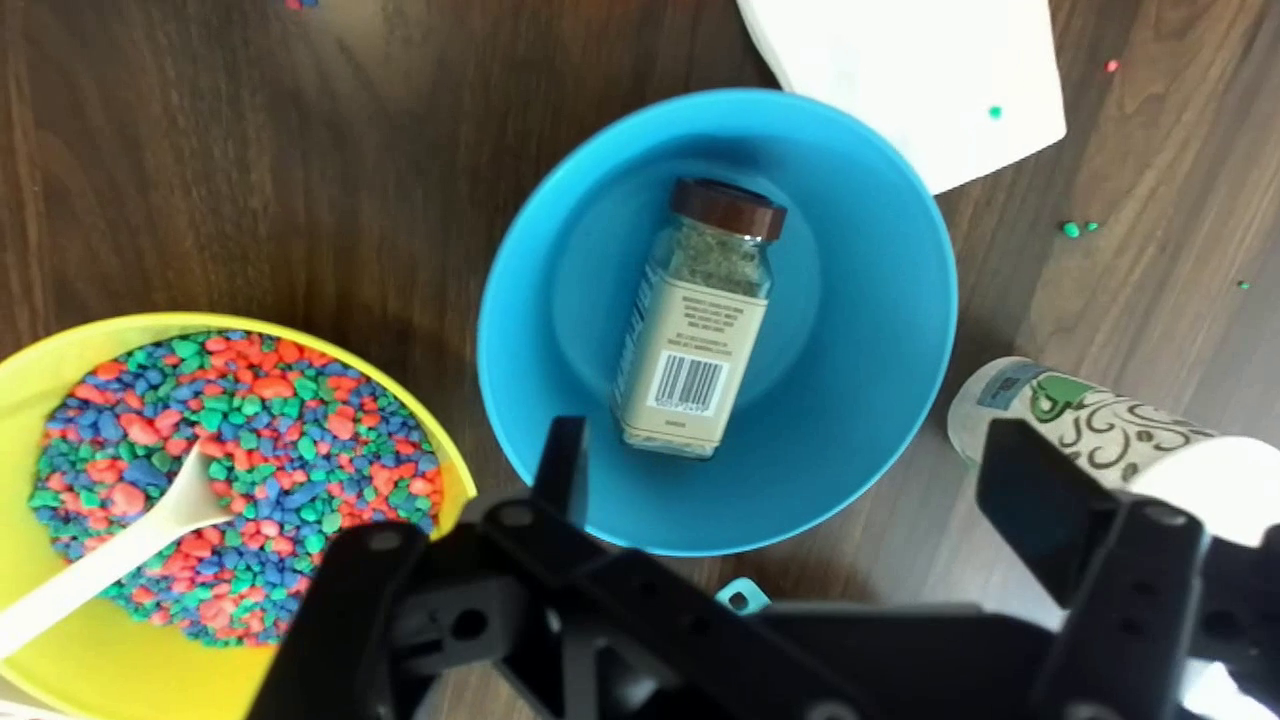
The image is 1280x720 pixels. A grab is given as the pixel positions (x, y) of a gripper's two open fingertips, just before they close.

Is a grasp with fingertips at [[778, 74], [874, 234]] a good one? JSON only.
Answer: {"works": false, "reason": "finger_hits_object"}

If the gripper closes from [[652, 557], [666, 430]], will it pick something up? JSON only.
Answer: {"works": true}

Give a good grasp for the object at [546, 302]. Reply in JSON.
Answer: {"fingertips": [[701, 270], [711, 56]]}

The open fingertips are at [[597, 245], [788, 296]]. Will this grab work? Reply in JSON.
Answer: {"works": true}

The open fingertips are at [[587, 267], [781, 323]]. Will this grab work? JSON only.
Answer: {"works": true}

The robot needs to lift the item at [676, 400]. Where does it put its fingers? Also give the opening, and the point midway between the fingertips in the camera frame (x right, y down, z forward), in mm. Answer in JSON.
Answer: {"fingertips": [[591, 281], [773, 331]], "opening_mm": 83, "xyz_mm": [17, -23, 302]}

